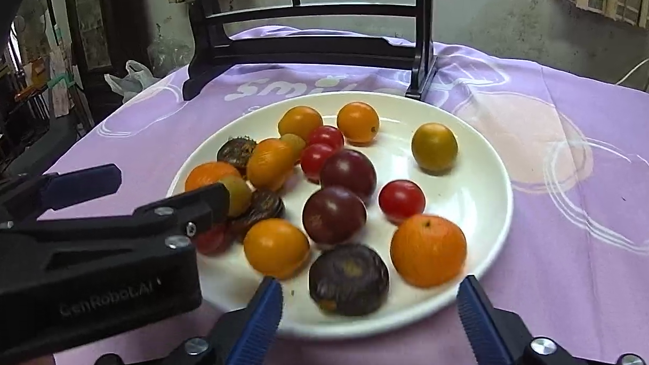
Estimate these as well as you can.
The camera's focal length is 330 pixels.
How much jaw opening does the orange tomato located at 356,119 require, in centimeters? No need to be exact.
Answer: 4 centimeters
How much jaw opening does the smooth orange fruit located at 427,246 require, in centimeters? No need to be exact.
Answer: 4 centimeters
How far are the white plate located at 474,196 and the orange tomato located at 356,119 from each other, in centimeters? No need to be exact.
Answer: 12 centimeters
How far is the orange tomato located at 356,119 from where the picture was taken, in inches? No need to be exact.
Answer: 11 inches
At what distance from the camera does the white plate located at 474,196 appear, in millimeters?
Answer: 239 millimeters
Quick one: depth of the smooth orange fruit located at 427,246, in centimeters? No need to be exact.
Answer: 17 centimeters
